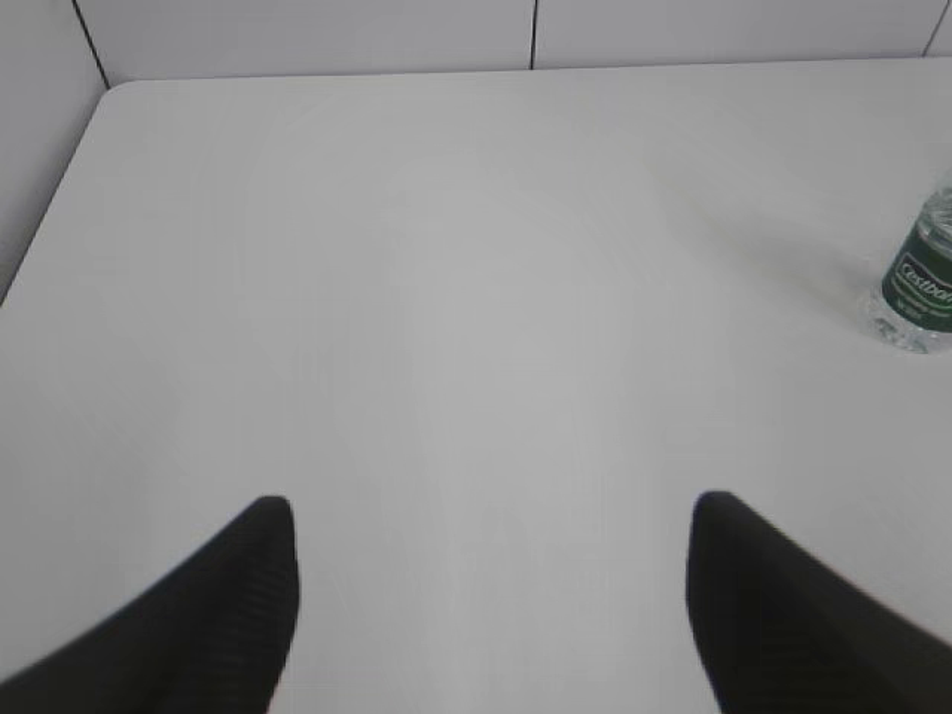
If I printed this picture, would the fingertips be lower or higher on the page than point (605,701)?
higher
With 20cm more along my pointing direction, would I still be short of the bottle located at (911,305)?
yes
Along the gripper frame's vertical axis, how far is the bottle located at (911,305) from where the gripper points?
down 6.8cm
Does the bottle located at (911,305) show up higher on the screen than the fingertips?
yes
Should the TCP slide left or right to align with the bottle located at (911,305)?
right
